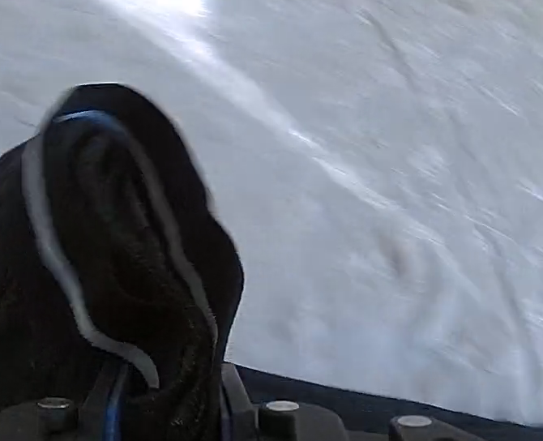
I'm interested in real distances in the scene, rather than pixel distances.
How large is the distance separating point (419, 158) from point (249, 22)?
0.285 metres

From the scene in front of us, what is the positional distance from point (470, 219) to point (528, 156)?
19.3 cm

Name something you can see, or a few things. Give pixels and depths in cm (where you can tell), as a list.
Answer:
- white patterned bedspread (331, 72): 68.4 cm
- pants (121, 234)

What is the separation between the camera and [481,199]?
22.96 inches

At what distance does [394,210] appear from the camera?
527mm

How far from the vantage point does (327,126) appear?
0.595 m

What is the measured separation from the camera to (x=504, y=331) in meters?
0.460

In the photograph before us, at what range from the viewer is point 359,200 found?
1.717 ft

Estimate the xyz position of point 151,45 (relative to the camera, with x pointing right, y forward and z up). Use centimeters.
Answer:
(-12.5, 62.4, 18.9)

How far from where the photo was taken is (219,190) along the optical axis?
481mm

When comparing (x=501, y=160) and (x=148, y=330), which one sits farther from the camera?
(x=501, y=160)

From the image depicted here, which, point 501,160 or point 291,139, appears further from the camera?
point 501,160

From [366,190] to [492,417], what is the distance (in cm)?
22.7

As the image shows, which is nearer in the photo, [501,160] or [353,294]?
[353,294]

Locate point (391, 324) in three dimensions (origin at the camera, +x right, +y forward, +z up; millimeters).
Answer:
(89, 434, -75)

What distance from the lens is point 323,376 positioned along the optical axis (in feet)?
1.263

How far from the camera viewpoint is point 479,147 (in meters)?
0.655

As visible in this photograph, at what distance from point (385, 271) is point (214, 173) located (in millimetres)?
160
